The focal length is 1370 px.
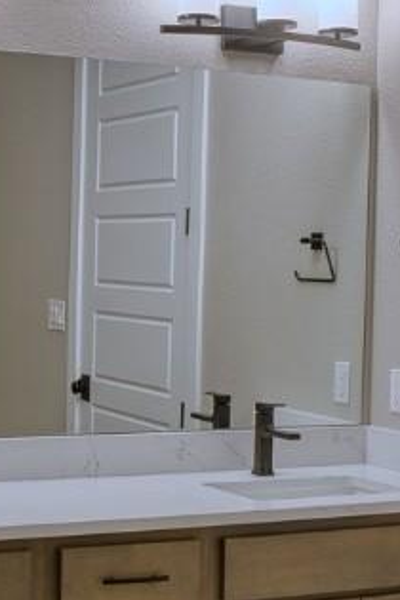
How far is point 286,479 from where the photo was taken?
3.28m

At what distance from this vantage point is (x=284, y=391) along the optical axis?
3421mm

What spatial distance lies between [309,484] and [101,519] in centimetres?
80

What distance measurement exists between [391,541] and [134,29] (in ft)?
4.30

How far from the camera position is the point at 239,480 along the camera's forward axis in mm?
3224

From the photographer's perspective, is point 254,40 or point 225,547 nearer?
point 225,547

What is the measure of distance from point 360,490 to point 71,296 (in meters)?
0.83

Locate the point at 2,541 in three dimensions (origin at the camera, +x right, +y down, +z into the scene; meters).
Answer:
(-0.37, 0.45, 2.54)

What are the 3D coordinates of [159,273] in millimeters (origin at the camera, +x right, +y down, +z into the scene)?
(-97, -63, 3252)

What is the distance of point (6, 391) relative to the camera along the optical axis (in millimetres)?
3094

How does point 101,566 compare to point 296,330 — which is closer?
point 101,566

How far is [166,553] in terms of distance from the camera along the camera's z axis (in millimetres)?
2709

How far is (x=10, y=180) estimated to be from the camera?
3.11m

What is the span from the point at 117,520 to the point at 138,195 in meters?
0.90

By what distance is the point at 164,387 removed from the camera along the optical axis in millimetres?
3275

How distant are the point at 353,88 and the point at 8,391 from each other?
3.87 feet

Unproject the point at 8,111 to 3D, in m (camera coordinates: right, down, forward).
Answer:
(-0.43, -0.42, 3.07)

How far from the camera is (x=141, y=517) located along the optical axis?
266 centimetres

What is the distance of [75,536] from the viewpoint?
102 inches

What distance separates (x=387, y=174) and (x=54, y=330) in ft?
3.14
